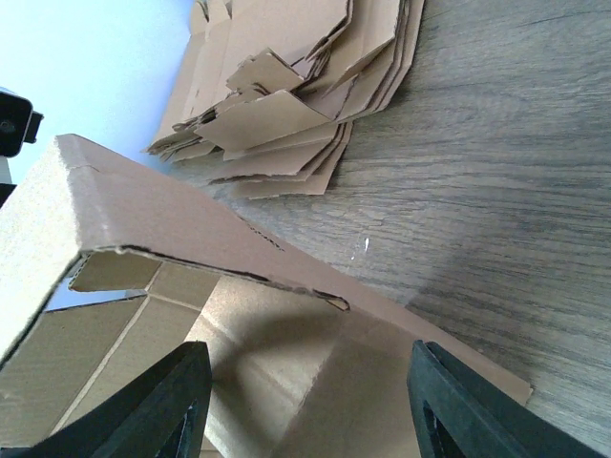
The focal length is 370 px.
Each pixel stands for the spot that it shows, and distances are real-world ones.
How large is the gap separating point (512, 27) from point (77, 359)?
34.5cm

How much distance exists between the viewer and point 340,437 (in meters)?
0.094

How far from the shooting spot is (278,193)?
15.31 inches

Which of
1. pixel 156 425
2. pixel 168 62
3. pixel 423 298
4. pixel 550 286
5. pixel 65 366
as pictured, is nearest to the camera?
pixel 156 425

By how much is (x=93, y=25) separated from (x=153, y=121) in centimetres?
18.5

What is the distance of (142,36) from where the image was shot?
70.6 cm

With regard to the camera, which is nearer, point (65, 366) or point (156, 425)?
point (156, 425)

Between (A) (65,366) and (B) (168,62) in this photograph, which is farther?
(B) (168,62)

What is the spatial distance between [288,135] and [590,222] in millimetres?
288

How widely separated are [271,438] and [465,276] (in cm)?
20.1

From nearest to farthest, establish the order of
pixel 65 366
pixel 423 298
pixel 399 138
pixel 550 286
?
pixel 65 366
pixel 550 286
pixel 423 298
pixel 399 138

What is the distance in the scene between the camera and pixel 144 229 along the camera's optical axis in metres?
0.069

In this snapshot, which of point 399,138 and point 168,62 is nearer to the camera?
point 399,138

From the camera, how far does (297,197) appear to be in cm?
39.9

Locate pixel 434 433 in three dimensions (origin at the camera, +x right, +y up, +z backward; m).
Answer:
(0.030, -0.047, -0.084)

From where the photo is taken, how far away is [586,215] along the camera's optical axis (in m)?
0.208

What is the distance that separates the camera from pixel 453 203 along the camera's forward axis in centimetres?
26.8

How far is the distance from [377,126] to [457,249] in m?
0.147

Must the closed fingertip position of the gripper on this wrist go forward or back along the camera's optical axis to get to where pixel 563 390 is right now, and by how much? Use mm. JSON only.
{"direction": "forward", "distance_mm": 98}

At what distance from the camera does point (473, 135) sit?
27.4 cm

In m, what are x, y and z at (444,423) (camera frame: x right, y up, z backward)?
(0.030, -0.041, -0.078)

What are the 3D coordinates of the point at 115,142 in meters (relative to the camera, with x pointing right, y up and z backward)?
(-0.354, 0.163, -0.697)

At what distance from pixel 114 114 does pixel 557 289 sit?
28.92 inches

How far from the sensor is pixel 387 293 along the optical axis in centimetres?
28.7

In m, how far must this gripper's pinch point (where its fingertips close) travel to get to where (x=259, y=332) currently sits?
0.016

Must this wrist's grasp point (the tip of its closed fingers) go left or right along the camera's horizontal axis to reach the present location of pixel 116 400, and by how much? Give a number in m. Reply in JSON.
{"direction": "left", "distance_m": 0.034}

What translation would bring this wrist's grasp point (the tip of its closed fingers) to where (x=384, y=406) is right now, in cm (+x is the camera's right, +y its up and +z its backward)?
(2.1, -1.4, -0.6)
